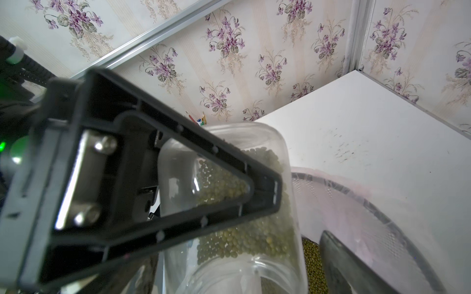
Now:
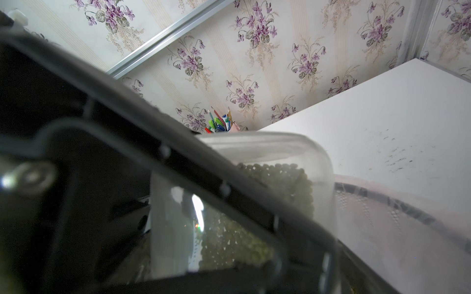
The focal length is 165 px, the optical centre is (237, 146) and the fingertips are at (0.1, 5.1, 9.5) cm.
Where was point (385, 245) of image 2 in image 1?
[327, 214]
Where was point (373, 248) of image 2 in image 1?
[321, 218]
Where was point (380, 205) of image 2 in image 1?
[320, 185]
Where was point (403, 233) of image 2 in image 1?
[334, 203]
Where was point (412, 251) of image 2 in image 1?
[340, 213]
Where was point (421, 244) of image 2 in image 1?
[344, 208]
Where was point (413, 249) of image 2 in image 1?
[341, 212]
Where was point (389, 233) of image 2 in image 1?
[328, 204]
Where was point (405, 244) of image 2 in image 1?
[337, 210]
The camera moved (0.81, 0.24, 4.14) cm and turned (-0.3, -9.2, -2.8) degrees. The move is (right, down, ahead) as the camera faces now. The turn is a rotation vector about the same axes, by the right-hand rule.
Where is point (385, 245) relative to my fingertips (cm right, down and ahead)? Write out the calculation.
In image 1: (327, 214)
Lens distortion: small
Corrected for the turn = (327, 214) rotated by (0.3, 9.2, 2.8) degrees = (361, 226)
Parallax in x = 361 - 385 = -24 px
Pixels from centre = 361 - 237 = 124 px
Depth = (focal length * move right - pixels from centre * move ahead) / parallax = (165 * 0.81 - 124 * 4.14) / (-24) = (133.65 - 513.36) / (-24) = -379.71 / (-24) = 15.8 cm
Right of the camera ~ 14.3 cm
Down from the camera ~ 8.9 cm
Offset = (right, down, depth) - fingertips = (14.3, 8.9, 15.8) - (0.1, 5.1, 9.5) = (14.2, 3.8, 6.3) cm
If I closed now, would that point be between the fingertips? no
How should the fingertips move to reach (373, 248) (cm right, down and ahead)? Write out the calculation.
In image 1: (321, 218)
Lens distortion: small
Corrected for the turn = (321, 218) rotated by (0.3, 9.2, 2.8) degrees = (353, 229)
Parallax in x = 353 - 373 = -20 px
Pixels from centre = 353 - 237 = 116 px
Depth = (focal length * move right - pixels from centre * move ahead) / parallax = (165 * 0.81 - 116 * 4.14) / (-20) = (133.65 - 480.24) / (-20) = -346.59 / (-20) = 17.3 cm
Right of the camera ~ 14.4 cm
Down from the camera ~ 10.1 cm
Offset = (right, down, depth) - fingertips = (14.4, 10.1, 17.3) - (0.1, 5.1, 9.5) = (14.3, 5.0, 7.8) cm
If I closed now, would that point be between the fingertips? no
